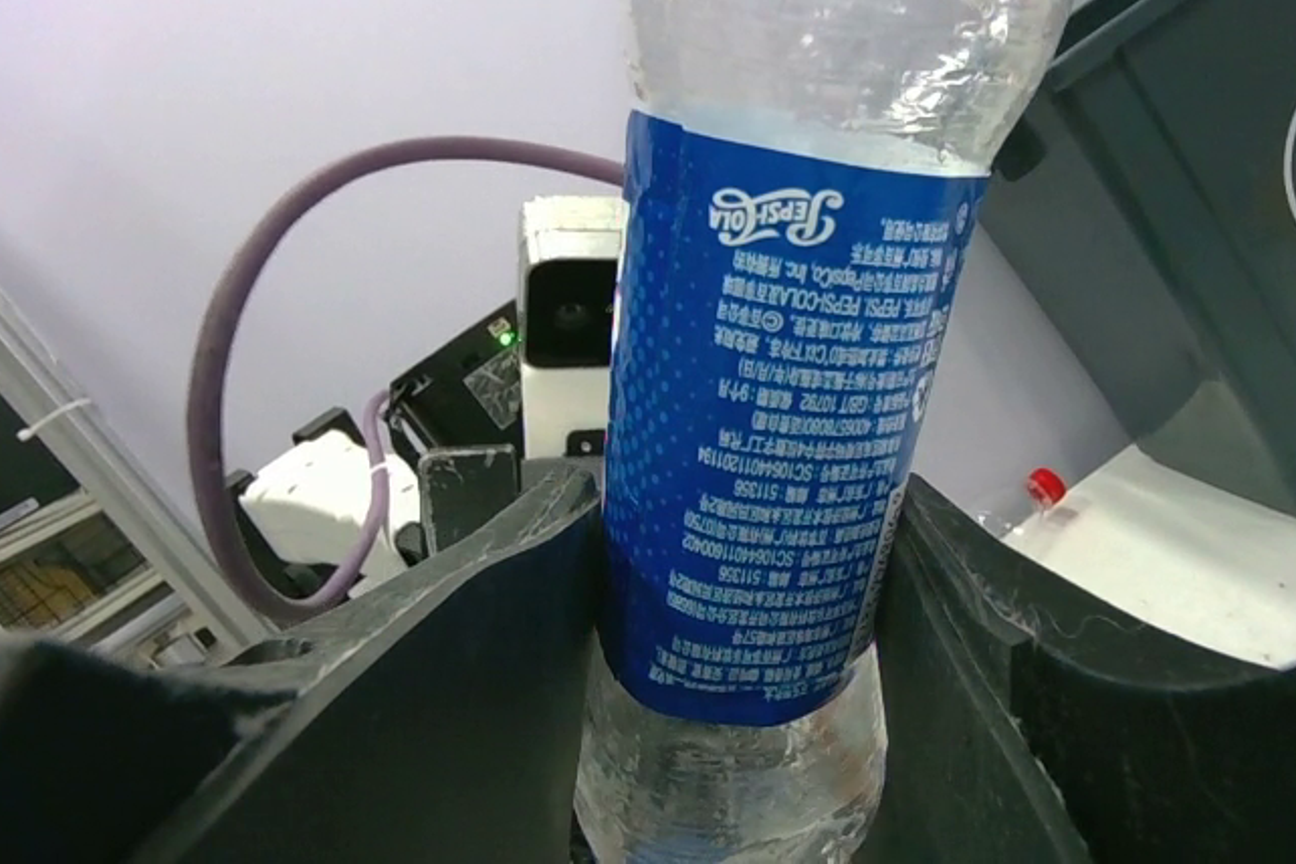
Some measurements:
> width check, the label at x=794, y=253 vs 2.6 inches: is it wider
No
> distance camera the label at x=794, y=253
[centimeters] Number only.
9.5
